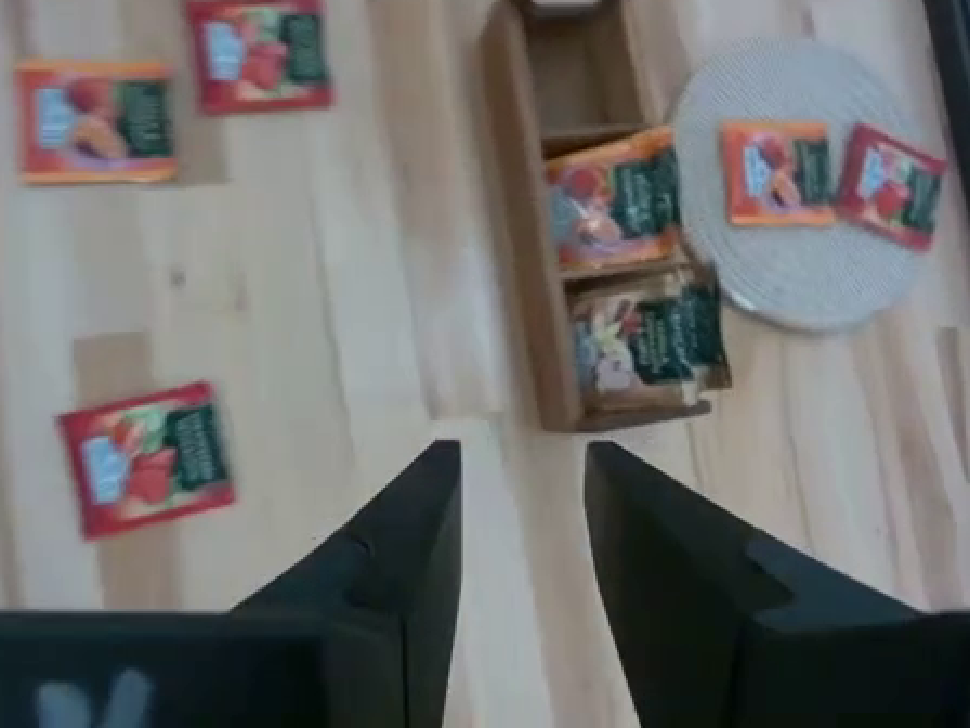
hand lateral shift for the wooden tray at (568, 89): right 56 mm
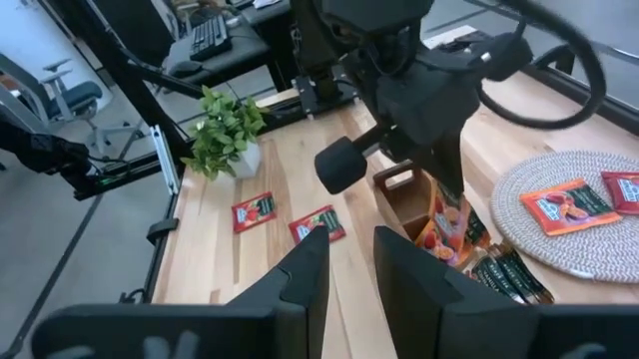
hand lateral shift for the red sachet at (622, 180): right 340 mm
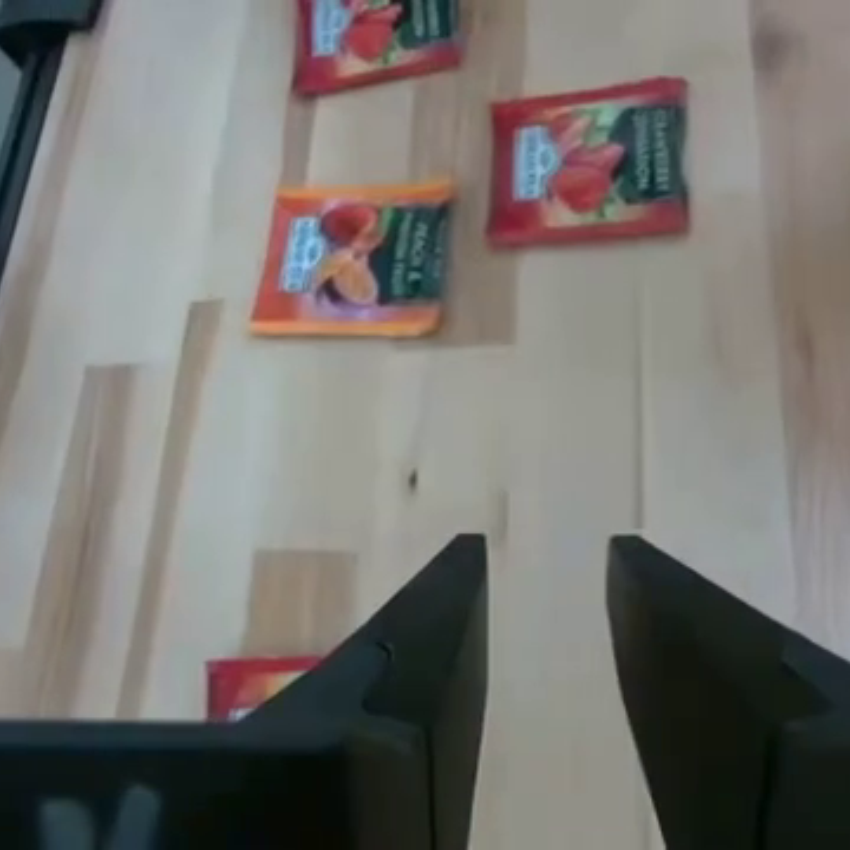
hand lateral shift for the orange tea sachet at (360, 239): left 56 mm
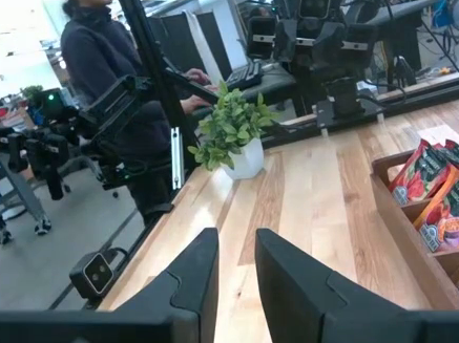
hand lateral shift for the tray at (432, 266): right 159 mm
